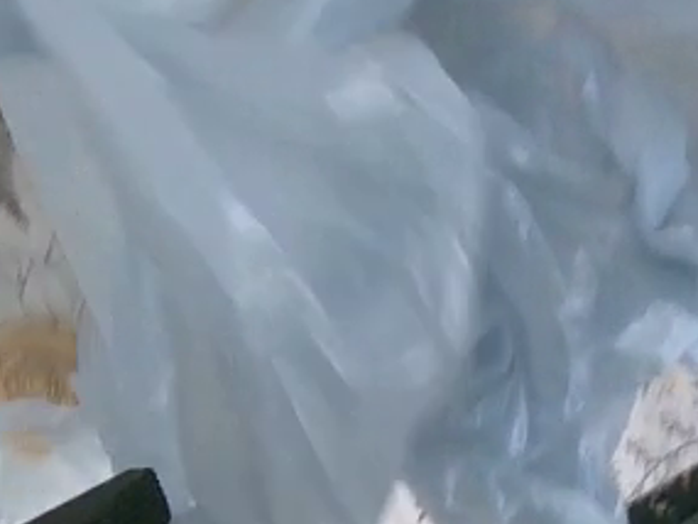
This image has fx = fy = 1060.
Question: Depth of the spot at column 265, row 135 from the viewer?
Answer: Approx. 20.1 centimetres.

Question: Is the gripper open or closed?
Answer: It is open.

Question: camera to the blue bag seen at column 380, row 162 distance pls
Answer: Approx. 21.2 centimetres.

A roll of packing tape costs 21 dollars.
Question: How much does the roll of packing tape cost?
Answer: 21 dollars

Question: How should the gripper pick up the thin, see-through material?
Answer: Pinch a bunched fold firmly and lift slowly so that it doesn't slip or tear.

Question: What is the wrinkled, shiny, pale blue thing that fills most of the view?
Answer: It is a crumpled piece of thin plastic, like a bag or sheet.

